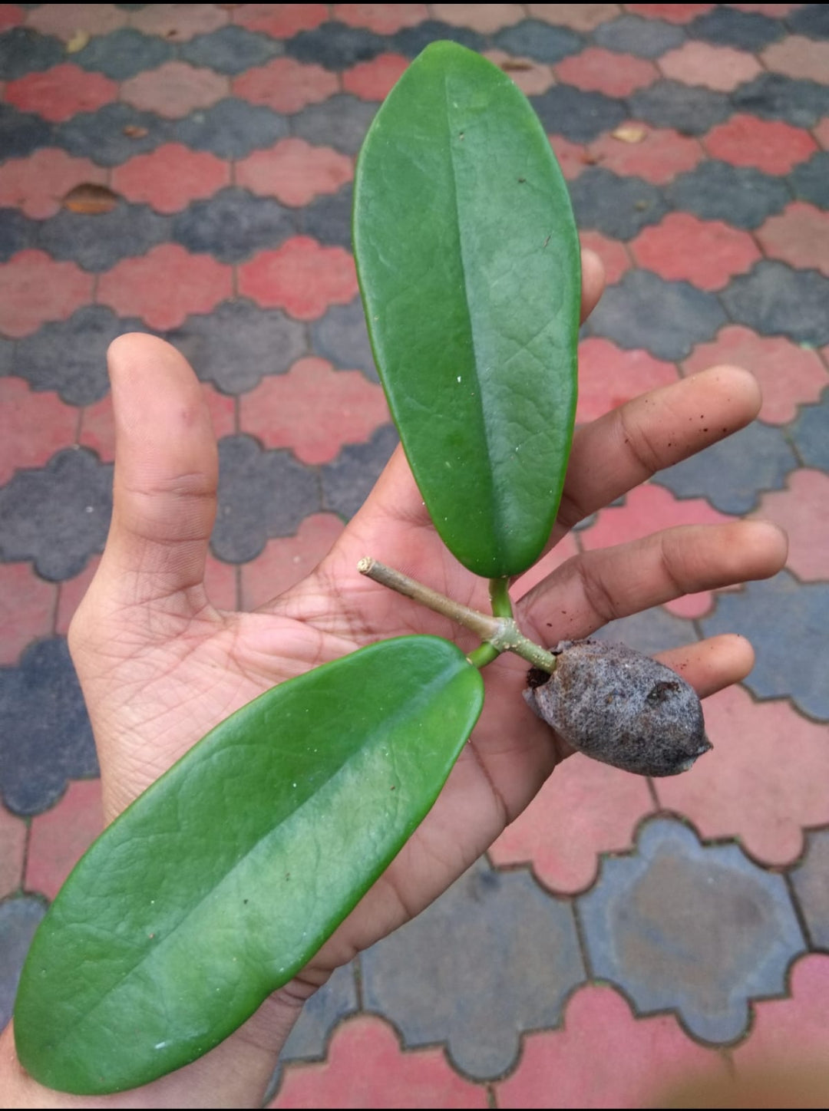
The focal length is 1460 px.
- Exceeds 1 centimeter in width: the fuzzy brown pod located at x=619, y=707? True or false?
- True.
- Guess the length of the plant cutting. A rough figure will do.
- Around 21 centimeters, longest side.
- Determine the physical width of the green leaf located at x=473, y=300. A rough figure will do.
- Looks like 4 centimeters.
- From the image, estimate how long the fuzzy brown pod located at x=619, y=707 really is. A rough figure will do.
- around 4 centimeters
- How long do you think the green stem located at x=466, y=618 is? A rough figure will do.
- It comes to about 5 centimeters.
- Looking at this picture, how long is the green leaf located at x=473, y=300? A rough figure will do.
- About 11 centimeters.
